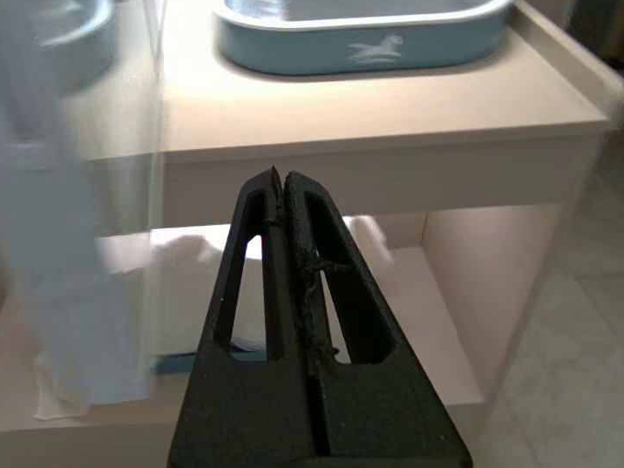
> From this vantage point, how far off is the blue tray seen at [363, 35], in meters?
0.607
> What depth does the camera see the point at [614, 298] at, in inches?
62.7
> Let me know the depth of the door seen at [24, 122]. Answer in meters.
0.182
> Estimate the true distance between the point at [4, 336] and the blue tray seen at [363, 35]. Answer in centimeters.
78.7
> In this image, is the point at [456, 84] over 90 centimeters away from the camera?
No.
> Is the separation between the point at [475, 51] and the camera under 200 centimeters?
Yes.
